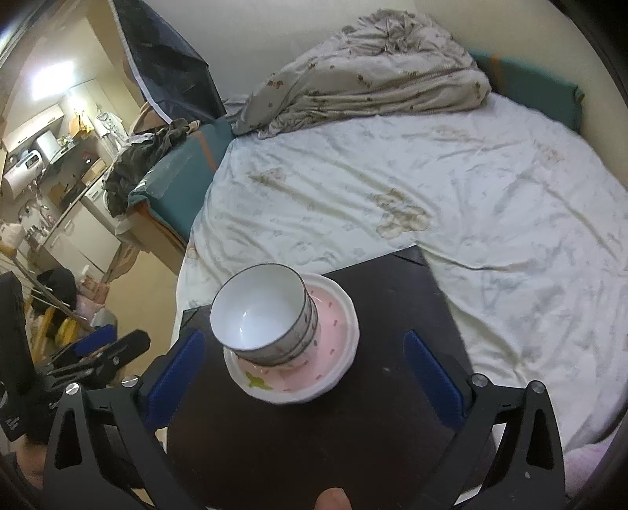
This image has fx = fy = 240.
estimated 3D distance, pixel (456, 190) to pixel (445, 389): 47.0 cm.
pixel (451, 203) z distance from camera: 39.5 cm.
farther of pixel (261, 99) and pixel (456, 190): Pixel (261, 99).
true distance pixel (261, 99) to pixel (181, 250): 86.2 cm.
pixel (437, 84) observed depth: 61.9 cm.
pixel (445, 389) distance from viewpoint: 6.6 cm.
